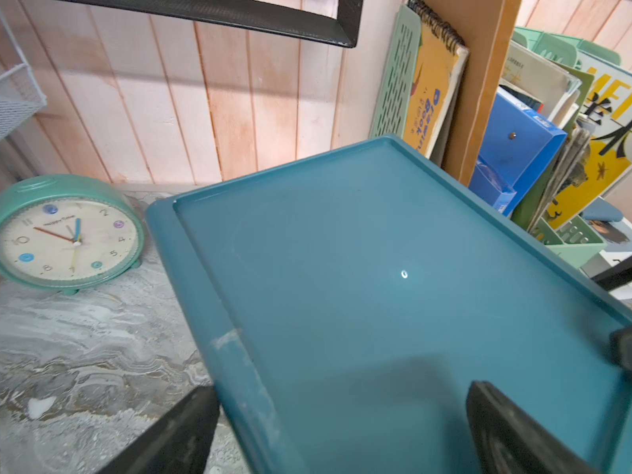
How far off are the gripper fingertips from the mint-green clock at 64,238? 35.4 cm
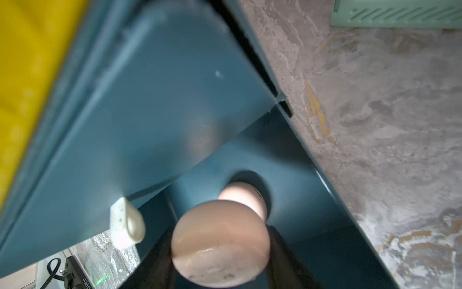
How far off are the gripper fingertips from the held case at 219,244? 2.4 cm
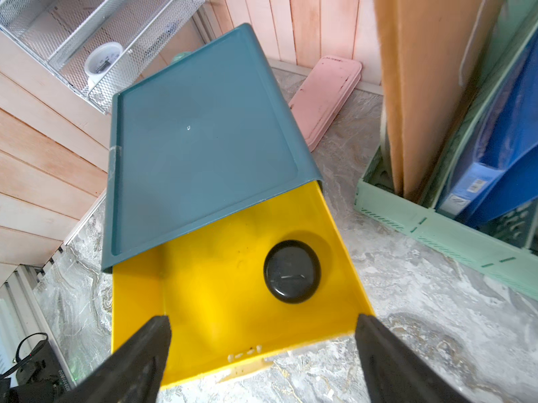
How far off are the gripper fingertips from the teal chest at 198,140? 16.0 cm
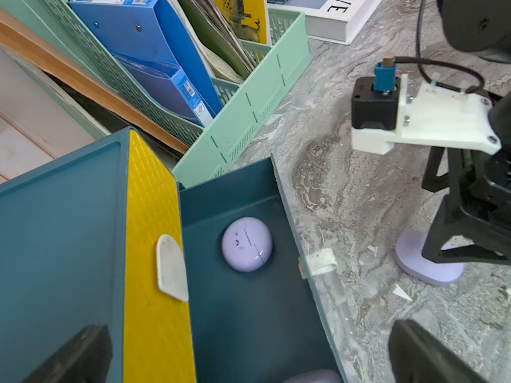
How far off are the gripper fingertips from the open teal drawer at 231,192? 20.1 cm
